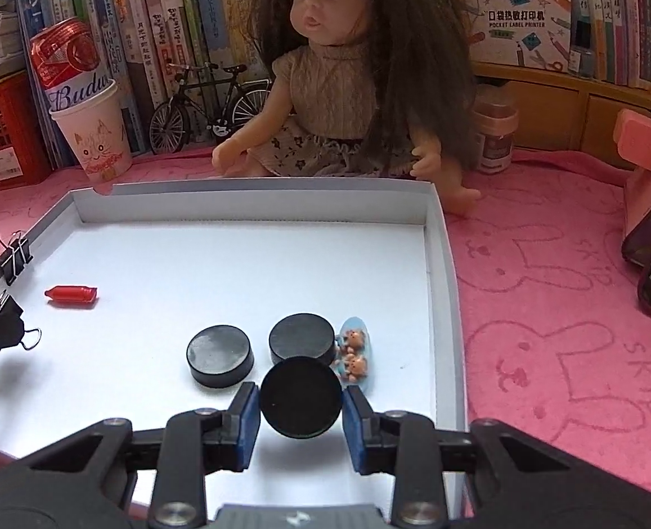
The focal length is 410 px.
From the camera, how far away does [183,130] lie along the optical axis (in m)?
0.417

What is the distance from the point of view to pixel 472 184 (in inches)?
13.52

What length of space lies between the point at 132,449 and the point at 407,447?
0.193 ft

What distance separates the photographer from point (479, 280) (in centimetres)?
25.1

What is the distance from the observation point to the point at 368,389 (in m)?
0.192

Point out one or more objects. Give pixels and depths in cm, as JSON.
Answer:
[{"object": "small bear trinket", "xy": [352, 353], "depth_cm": 19.4}, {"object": "black disc", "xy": [302, 395], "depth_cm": 14.3}, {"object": "red cap", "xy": [71, 294], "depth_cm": 24.1}]

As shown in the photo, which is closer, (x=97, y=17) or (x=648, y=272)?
(x=648, y=272)

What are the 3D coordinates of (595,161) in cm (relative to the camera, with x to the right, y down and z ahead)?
(27.5, -10.8, 35.4)

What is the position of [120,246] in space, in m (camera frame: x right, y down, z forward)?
(-0.158, -0.016, 0.296)

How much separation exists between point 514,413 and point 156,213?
0.948 feet

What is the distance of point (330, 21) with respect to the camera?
27.0 cm

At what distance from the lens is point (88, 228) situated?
1.059 feet

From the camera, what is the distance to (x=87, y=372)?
0.668ft

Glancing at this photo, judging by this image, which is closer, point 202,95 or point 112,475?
point 112,475

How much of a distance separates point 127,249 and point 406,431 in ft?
0.886

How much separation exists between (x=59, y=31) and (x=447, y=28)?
343 millimetres

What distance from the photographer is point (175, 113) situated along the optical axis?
0.419 m

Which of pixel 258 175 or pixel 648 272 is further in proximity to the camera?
pixel 258 175
